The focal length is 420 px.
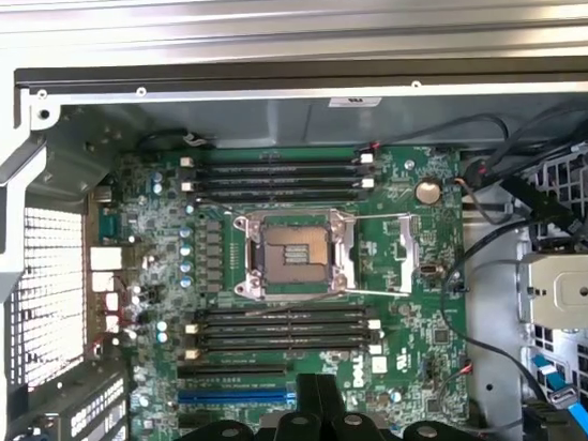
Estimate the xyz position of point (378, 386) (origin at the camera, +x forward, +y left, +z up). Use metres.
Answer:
(0.353, -0.071, -0.140)

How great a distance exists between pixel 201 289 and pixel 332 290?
4.33 inches

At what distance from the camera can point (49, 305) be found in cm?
26.7

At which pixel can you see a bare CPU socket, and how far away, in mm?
(289,252), 357 mm

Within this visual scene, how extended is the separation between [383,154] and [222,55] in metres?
0.17

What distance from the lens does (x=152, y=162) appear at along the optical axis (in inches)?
14.19

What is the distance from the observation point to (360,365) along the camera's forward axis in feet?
1.16

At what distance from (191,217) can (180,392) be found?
5.79 inches

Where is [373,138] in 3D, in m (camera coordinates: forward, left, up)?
(0.339, -0.063, 0.065)

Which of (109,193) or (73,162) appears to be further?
(109,193)

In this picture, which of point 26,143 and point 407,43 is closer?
point 26,143

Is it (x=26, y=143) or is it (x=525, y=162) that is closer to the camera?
(x=26, y=143)

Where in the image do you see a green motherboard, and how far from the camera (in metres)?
[404,344], 0.356 metres

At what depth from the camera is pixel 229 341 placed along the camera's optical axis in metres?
0.35

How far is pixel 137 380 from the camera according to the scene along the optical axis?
349mm

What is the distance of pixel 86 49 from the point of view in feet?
1.25

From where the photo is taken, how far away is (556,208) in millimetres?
324

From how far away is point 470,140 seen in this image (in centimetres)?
33.8

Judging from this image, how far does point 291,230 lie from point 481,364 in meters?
0.20
